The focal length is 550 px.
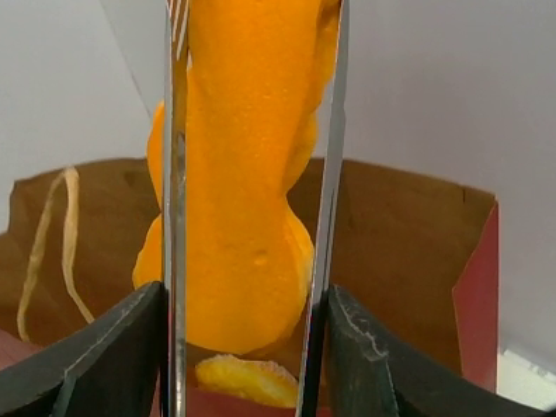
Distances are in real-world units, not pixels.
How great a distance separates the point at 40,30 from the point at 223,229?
52.3 centimetres

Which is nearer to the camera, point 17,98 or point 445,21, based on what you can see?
point 445,21

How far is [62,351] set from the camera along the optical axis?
94mm

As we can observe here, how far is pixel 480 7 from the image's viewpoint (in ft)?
1.065

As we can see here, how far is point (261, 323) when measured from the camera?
173mm

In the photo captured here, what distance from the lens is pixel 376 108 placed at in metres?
0.432

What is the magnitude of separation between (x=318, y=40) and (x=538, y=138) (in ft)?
0.809

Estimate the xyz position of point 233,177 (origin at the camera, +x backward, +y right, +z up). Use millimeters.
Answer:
(-161, -13, 9)

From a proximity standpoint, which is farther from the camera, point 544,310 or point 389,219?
point 544,310

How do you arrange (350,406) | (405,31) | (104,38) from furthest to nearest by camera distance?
(104,38), (405,31), (350,406)

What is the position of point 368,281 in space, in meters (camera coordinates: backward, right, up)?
(-0.342, 0.056, -0.046)

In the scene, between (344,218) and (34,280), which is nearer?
(344,218)

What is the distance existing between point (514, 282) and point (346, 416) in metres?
0.381

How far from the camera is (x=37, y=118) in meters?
0.613

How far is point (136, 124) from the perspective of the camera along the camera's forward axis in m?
0.707

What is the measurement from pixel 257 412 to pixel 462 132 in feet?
0.870

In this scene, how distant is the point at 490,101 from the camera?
1.172ft

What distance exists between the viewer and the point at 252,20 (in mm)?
149

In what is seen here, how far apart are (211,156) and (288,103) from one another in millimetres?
27

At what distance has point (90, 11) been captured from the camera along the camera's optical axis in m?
0.622

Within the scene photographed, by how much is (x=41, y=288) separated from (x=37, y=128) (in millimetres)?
320

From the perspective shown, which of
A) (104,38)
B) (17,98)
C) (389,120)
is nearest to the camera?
(389,120)

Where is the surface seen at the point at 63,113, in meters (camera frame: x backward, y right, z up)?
(-0.634, -0.247, 0.110)
